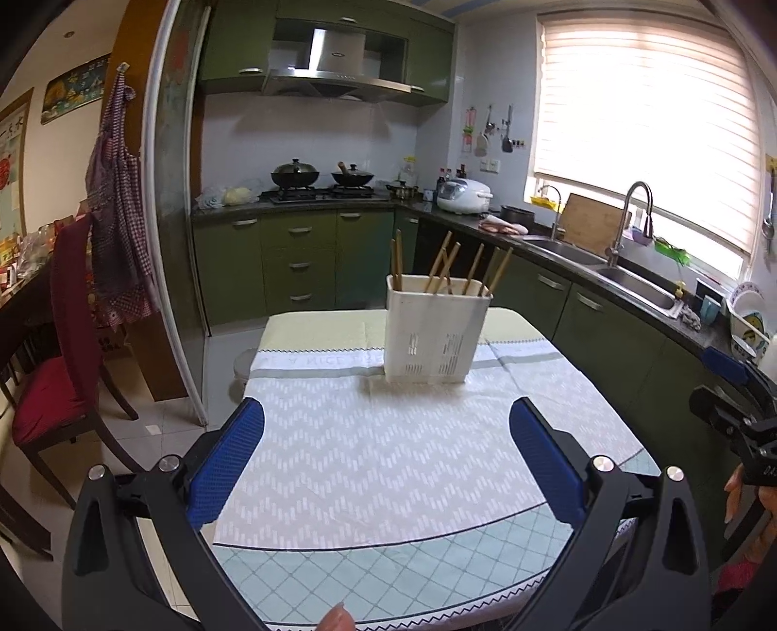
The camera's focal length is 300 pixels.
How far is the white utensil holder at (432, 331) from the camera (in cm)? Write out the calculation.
Physical size ≈ 13.9 cm
Opposite edges: (385, 327), (480, 331)
Size in the image = √((480 − 385)² + (331 − 327)²) = 95 px
Distance from the camera = focal length × physical size ÷ size in the image = 300 × 13.9 ÷ 95 = 43.9 cm
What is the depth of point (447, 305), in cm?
39.2
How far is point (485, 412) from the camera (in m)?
0.41
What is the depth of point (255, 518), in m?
0.24
